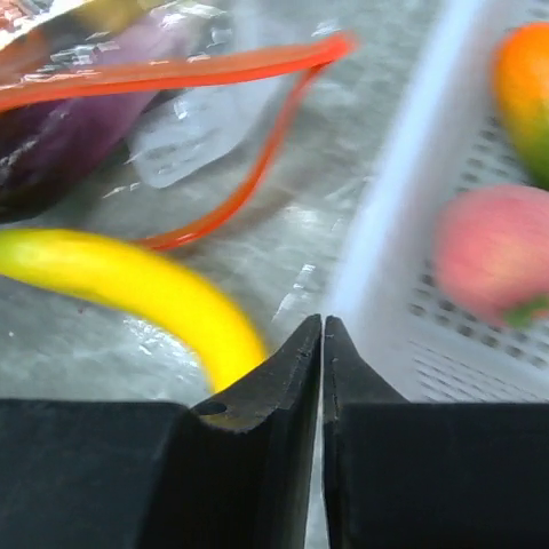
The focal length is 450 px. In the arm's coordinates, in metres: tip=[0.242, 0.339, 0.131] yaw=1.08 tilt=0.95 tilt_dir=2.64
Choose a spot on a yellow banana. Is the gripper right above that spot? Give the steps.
Yellow banana: pixel (98, 269)
Spot straight below the gripper: (328, 319)
Offset right in the image ~ -0.111 m
Offset up in the image ~ 0.025 m
Image right, in the arm's axes = (cos(yaw), sin(yaw)) = (cos(1.08), sin(1.08)) = (0.471, 0.882)
Image up, in the arm's axes = (-sin(yaw), cos(yaw)) = (-0.882, 0.471)
Move = offset right * image right + offset up * image up = -0.111 * (0.471, 0.882) + 0.025 * (-0.882, 0.471) = (-0.074, -0.086) m
Goal = tip + move = (0.242, 0.339) + (-0.074, -0.086) = (0.168, 0.253) m
Length of the move = sqrt((-0.074)**2 + (-0.086)**2) = 0.113 m
Lined up (within 0.02 m)? 0.113 >= 0.02, so no
